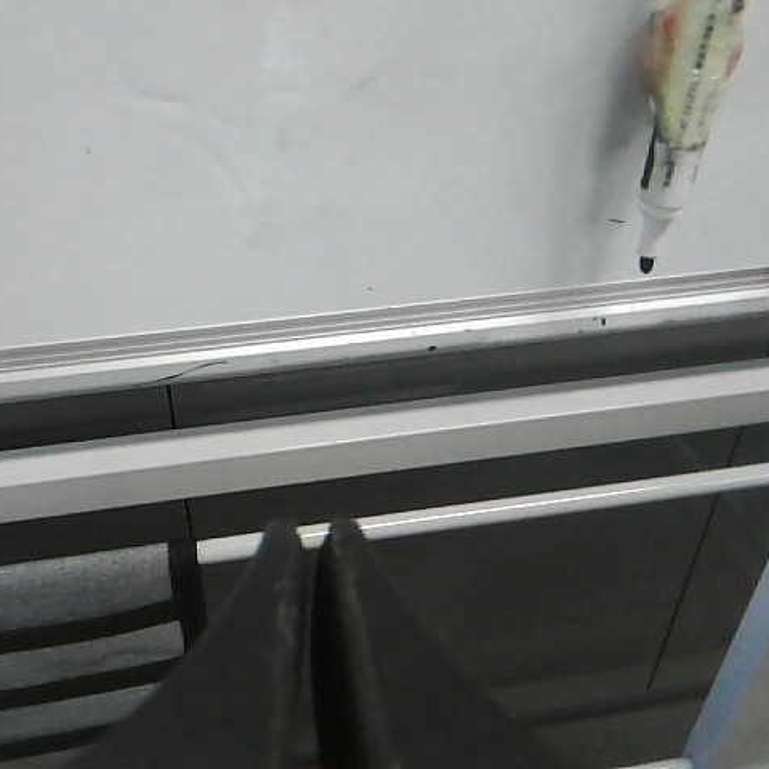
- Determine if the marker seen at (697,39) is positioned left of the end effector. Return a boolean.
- False
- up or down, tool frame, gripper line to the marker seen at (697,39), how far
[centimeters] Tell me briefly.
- Offset is 7.6 cm up.
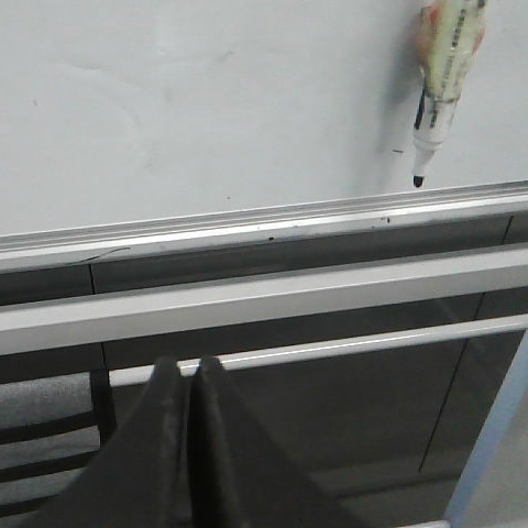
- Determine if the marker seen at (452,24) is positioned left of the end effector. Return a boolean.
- False
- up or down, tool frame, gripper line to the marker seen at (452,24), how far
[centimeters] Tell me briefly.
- Offset is 7.6 cm up.
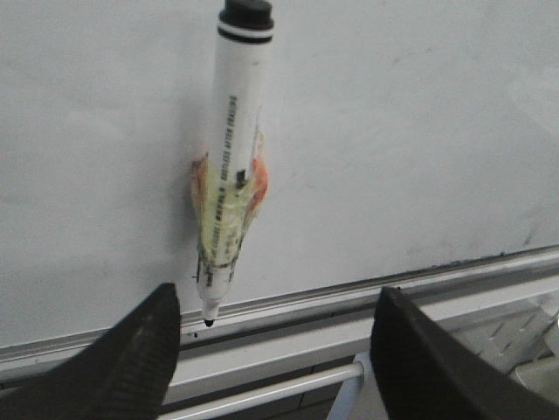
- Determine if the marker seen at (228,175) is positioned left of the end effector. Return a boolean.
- True
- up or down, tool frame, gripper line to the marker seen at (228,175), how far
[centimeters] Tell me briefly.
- Offset is 2.7 cm up.
